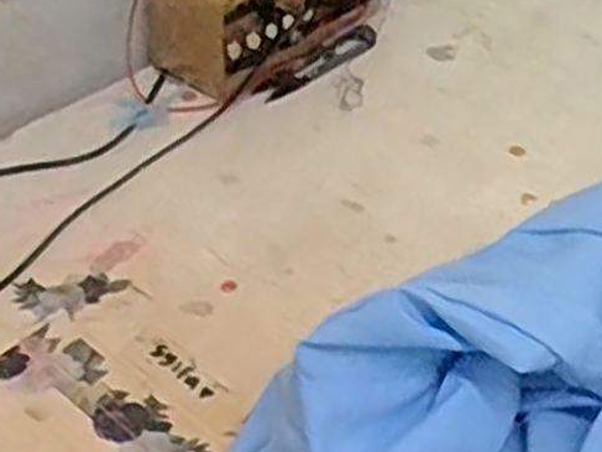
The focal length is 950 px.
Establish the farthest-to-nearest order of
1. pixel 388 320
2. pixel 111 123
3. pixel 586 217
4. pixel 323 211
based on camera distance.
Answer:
pixel 111 123, pixel 323 211, pixel 586 217, pixel 388 320

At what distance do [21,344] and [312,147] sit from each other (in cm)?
22.7

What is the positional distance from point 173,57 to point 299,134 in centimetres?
11.9

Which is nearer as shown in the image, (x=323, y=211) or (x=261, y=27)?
(x=323, y=211)

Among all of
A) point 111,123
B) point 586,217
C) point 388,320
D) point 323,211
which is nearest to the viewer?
point 388,320

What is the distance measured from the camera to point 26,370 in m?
0.49

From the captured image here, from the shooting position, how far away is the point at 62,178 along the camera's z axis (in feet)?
1.98

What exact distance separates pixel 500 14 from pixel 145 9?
0.925 ft

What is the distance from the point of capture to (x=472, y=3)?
76.6 cm

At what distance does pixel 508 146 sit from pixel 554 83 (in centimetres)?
8.3

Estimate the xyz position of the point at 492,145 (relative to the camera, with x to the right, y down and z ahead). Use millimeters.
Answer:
(128, -54, 630)

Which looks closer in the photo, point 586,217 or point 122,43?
point 586,217

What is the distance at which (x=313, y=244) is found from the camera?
55.9 centimetres

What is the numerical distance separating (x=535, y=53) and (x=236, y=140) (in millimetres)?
244

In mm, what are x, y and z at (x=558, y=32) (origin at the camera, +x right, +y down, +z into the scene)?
(200, -150, 728)

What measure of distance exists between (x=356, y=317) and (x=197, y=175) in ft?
0.98

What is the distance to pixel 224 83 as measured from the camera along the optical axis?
25.86 inches

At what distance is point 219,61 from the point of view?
64.9cm

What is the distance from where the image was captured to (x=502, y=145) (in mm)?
630

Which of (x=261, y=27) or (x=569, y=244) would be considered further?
(x=261, y=27)

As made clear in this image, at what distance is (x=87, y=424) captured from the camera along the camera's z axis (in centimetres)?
47.0

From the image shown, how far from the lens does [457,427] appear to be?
344 millimetres

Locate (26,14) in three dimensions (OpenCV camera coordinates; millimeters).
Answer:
(-180, -139, 634)
